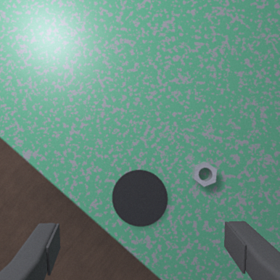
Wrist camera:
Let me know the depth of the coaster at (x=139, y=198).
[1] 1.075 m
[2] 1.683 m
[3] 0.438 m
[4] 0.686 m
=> [3] 0.438 m
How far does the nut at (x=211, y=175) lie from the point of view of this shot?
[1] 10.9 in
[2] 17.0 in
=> [2] 17.0 in
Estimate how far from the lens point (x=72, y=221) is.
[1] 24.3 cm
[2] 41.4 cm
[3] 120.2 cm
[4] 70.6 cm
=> [3] 120.2 cm
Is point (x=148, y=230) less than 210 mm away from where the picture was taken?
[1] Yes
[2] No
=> [2] No
